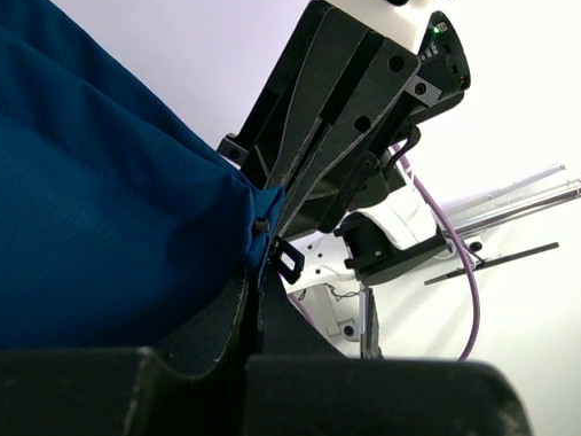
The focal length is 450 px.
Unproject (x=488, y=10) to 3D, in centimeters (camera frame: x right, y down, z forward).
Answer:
(33.4, -34.9, 76.0)

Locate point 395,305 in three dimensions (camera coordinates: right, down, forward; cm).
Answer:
(28.4, 23.7, 122.1)

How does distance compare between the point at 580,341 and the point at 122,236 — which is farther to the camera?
the point at 580,341

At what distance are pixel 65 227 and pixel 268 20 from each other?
0.64 metres

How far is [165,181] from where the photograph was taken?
16.3 cm

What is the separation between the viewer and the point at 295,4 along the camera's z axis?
0.70 metres

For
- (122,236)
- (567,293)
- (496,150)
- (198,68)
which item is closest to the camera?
(122,236)

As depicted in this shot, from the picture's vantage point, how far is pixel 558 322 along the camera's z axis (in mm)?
1210

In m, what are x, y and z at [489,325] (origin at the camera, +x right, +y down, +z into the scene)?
(0.535, 0.288, 1.216)

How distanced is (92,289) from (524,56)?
88.7cm

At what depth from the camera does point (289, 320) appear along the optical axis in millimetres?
95

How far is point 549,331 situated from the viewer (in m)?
1.23

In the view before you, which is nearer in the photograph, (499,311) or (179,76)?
(179,76)

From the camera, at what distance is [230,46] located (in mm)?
719

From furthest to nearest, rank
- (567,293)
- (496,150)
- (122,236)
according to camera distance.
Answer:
1. (567,293)
2. (496,150)
3. (122,236)

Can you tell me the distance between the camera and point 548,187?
0.97 m

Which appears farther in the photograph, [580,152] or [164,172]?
[580,152]

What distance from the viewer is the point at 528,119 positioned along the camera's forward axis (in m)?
0.90

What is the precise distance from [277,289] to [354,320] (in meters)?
0.97

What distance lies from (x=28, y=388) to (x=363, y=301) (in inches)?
34.63

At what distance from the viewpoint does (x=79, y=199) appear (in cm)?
15.6

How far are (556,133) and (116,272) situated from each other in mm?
997

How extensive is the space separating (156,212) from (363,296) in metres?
0.76
